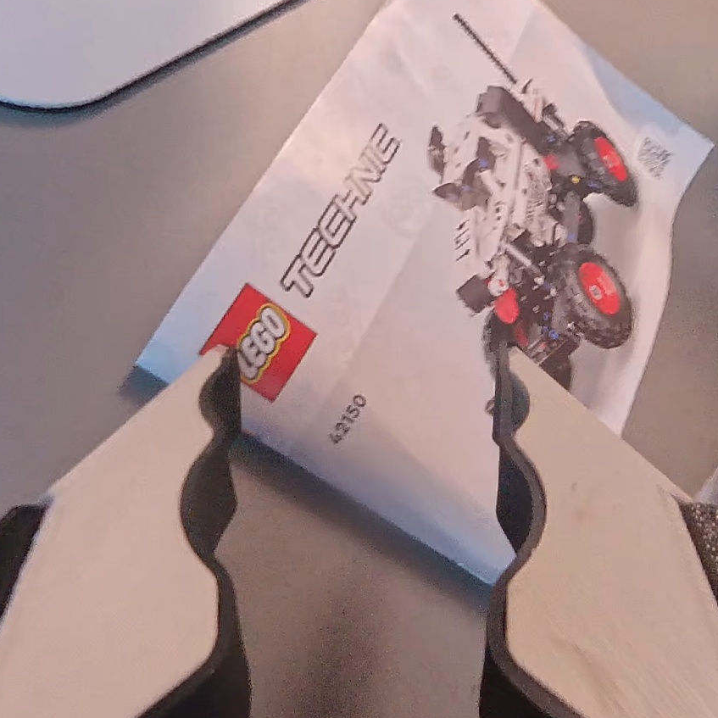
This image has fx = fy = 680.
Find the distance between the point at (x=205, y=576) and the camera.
0.080 metres
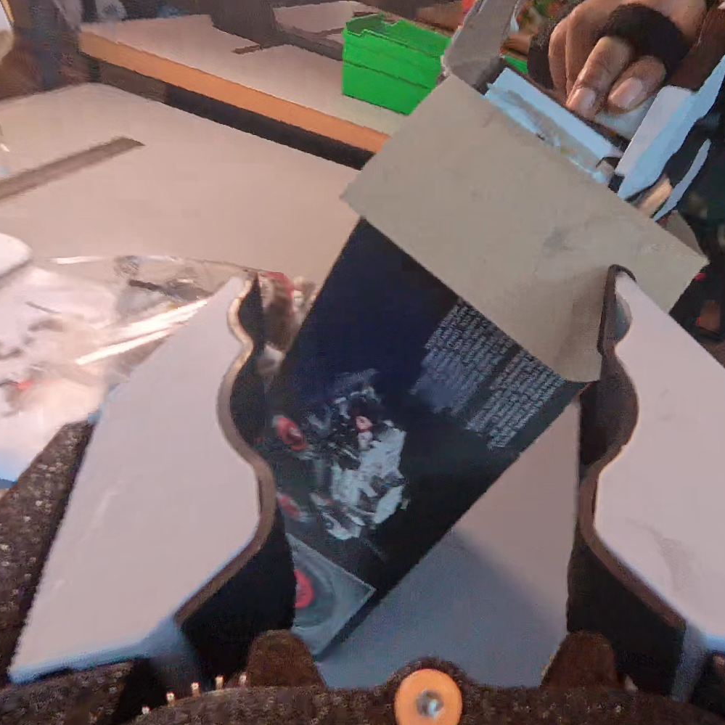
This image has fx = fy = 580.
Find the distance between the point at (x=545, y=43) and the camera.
0.315 metres
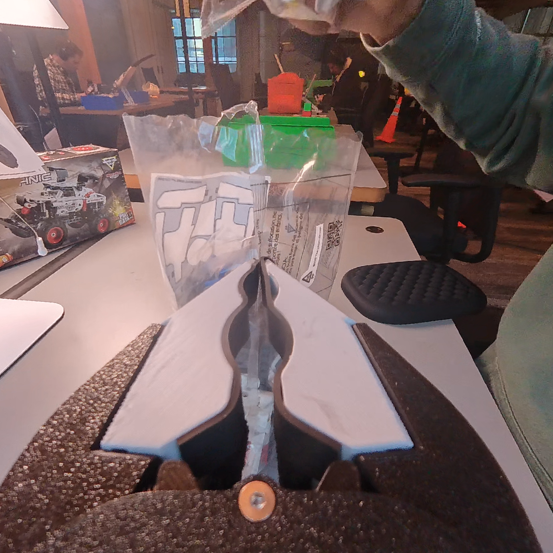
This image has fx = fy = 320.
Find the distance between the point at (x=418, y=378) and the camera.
0.079 metres
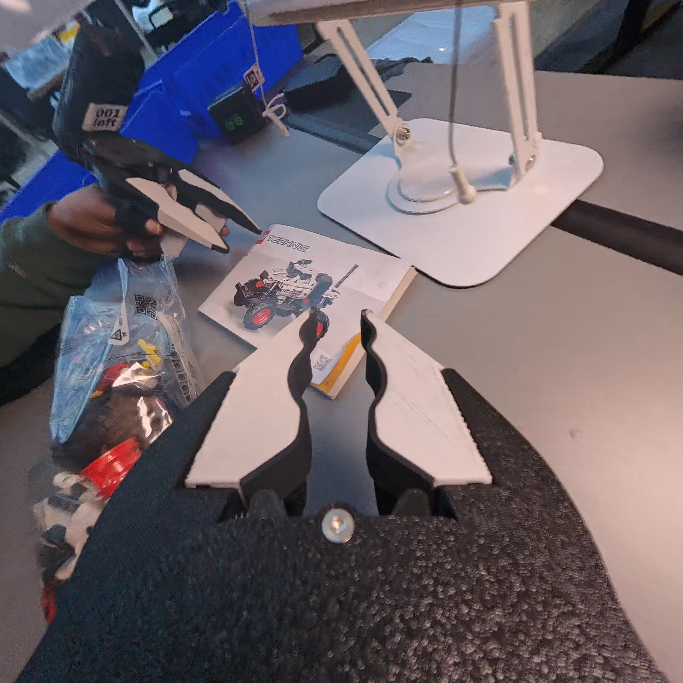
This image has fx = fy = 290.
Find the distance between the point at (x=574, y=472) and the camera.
0.149 metres
